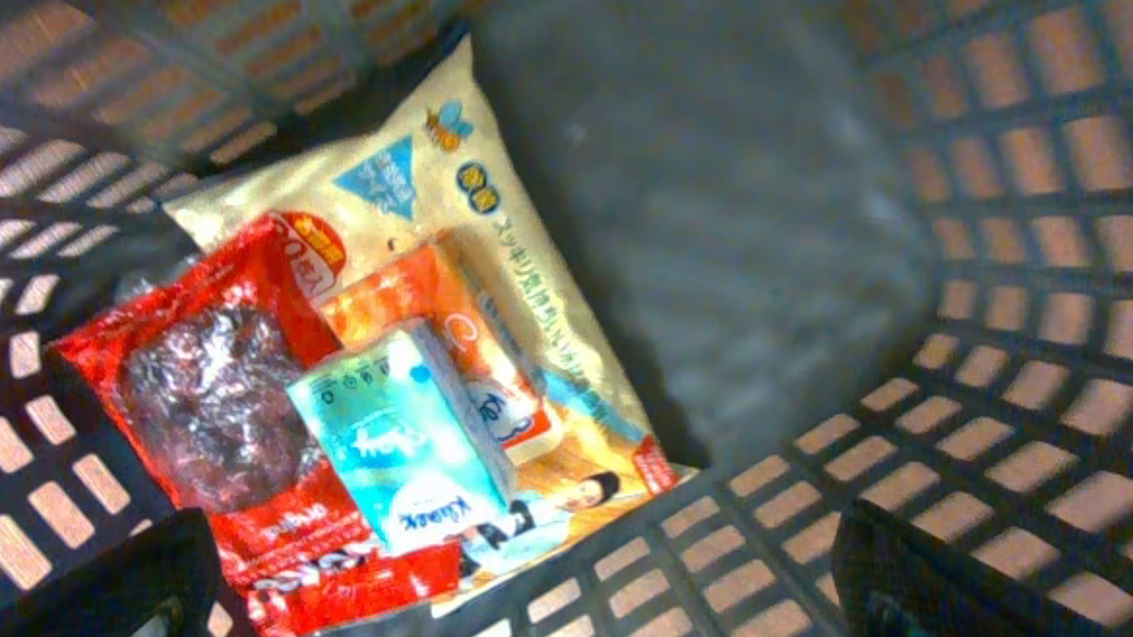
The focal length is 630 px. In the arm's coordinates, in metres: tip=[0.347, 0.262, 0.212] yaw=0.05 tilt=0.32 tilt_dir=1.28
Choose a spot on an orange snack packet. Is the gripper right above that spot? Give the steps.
Orange snack packet: pixel (423, 287)
Spot straight below the gripper: (487, 355)
Gap right in the picture ~ -0.023 m
Gap up in the picture ~ 0.023 m
Picture right, in the arm's axes = (cos(yaw), sin(yaw)) = (cos(0.05), sin(0.05)) = (0.999, 0.050)
Picture up, in the arm's axes = (-sin(yaw), cos(yaw)) = (-0.050, 0.999)
Move = gap right * picture right + gap up * picture up = -0.023 * (0.999, 0.050) + 0.023 * (-0.050, 0.999) = (-0.024, 0.022) m
Target = tip + move = (0.347, 0.262) + (-0.024, 0.022) = (0.323, 0.284) m
Distance to move = sqrt((-0.024)**2 + 0.022**2) = 0.033 m
Lined up (within 0.02 m)? 0.033 >= 0.02, so no
